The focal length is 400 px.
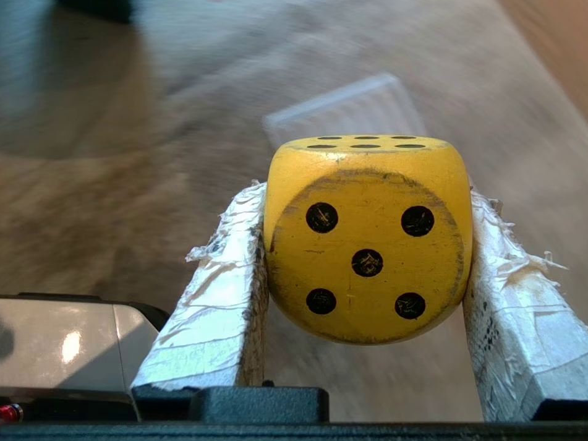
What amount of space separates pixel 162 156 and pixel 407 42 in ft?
1.782

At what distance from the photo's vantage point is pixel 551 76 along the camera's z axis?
0.768 m

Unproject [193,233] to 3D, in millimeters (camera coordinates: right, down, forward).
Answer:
(-180, 24, 736)

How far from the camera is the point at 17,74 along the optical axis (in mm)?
852

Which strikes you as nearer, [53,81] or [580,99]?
[580,99]

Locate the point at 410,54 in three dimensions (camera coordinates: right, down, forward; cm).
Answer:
(24.0, -34.2, 80.0)

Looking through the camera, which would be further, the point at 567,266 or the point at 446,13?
the point at 446,13

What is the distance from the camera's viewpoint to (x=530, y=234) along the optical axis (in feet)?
2.248

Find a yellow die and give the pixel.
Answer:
(368, 237)

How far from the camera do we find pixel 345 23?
2.721ft

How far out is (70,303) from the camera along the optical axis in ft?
1.515

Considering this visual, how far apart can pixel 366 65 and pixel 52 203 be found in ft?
2.161

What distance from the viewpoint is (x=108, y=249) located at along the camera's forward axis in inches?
29.20

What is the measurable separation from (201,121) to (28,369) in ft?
1.667

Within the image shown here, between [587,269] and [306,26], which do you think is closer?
[587,269]

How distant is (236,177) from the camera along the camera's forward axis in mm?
758

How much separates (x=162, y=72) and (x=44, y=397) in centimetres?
62.5

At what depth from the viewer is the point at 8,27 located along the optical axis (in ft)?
2.901
